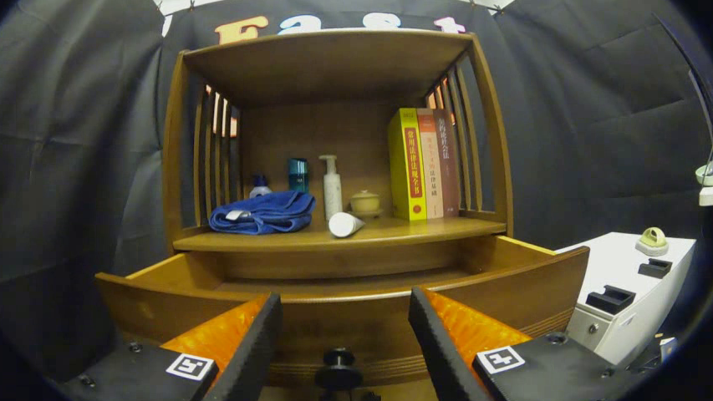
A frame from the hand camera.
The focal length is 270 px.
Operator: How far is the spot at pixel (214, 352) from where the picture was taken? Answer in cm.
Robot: 8.1
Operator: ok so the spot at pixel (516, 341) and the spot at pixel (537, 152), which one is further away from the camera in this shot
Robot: spot at pixel (537, 152)
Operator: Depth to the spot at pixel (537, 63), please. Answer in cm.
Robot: 101.3
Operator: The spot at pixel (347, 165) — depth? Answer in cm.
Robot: 77.4
